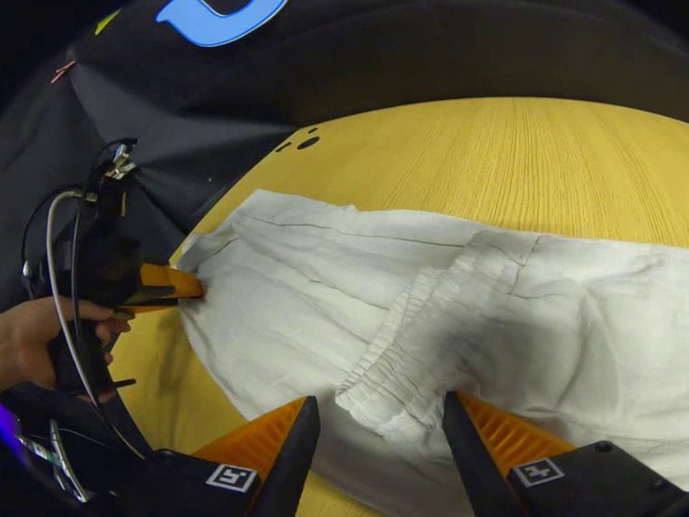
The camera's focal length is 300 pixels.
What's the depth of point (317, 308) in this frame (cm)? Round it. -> about 24 centimetres
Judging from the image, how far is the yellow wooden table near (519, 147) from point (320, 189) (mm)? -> about 290 millimetres
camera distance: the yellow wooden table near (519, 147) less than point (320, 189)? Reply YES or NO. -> YES
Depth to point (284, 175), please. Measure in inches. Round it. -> about 22 inches
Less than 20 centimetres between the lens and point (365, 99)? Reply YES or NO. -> NO
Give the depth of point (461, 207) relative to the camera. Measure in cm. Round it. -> about 26 centimetres
